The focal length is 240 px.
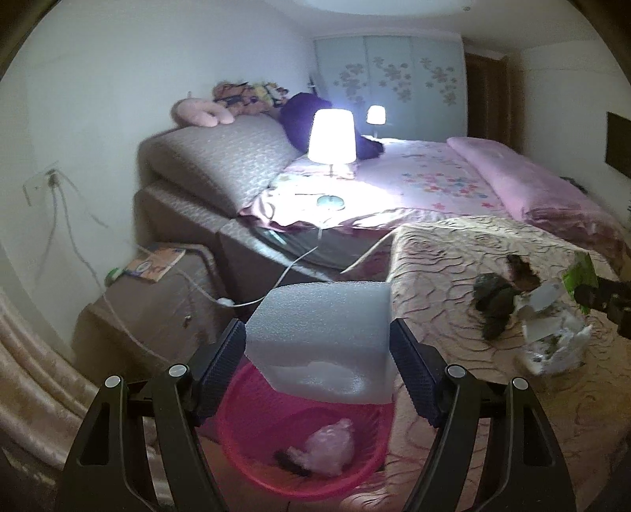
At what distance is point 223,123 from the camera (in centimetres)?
102.2

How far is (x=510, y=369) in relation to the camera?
0.585 feet

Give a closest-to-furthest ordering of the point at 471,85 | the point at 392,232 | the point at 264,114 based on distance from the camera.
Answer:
the point at 392,232, the point at 264,114, the point at 471,85

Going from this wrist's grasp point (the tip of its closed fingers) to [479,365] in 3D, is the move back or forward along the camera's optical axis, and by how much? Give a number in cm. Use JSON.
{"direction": "forward", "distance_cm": 6.3}

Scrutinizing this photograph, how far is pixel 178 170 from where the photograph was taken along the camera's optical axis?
81.7 cm

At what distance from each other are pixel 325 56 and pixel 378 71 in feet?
2.615

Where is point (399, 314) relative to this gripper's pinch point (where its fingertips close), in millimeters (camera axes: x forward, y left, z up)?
(145, -100, -28)

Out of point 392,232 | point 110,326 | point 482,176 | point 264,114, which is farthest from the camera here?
point 264,114

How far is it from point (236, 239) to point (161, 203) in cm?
36.1

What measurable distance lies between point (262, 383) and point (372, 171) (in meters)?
1.170

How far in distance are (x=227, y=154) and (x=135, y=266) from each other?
0.603 m

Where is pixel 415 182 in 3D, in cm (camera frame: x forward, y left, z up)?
(102.3, -46.5, 36.9)

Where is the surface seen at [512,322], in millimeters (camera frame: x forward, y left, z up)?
(223, -245, -75)

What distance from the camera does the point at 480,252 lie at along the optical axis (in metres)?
0.340

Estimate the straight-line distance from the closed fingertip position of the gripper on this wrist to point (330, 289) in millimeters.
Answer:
22

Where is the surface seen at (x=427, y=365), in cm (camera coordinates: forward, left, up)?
(7.5, -4.0, -3.7)

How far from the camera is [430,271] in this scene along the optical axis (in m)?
0.316

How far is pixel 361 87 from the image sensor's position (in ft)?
9.170

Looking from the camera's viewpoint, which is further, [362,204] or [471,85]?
[471,85]

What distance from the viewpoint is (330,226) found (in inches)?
31.66

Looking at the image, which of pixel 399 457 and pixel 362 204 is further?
pixel 362 204

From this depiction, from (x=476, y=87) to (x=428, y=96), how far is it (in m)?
0.990

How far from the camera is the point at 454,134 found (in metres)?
2.759

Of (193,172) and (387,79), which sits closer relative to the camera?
(193,172)

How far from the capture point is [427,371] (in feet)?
0.237

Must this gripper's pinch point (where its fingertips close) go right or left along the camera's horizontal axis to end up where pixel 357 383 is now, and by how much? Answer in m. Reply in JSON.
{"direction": "right", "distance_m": 0.021}

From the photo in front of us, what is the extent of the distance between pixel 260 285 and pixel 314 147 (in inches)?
21.37
